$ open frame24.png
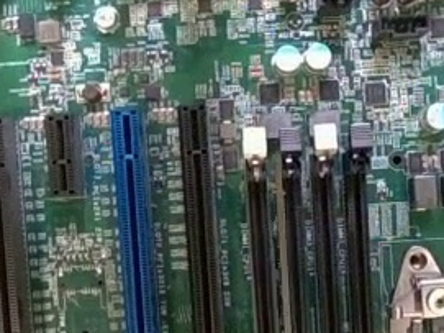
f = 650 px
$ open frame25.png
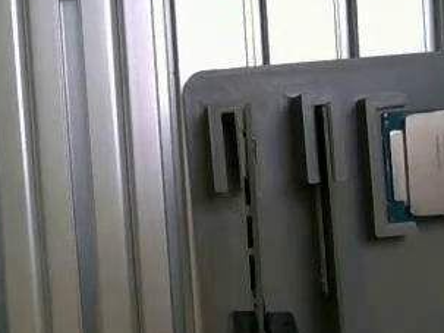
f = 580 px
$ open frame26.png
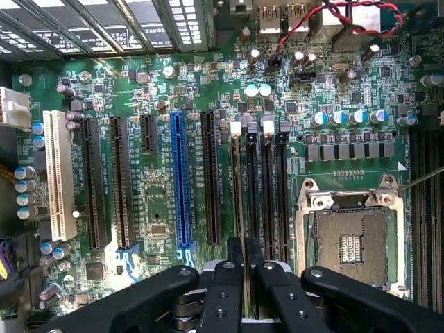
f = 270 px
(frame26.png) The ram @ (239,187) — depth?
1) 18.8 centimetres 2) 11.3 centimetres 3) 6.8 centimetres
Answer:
1) 18.8 centimetres
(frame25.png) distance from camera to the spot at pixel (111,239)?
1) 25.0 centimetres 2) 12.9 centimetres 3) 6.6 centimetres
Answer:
1) 25.0 centimetres
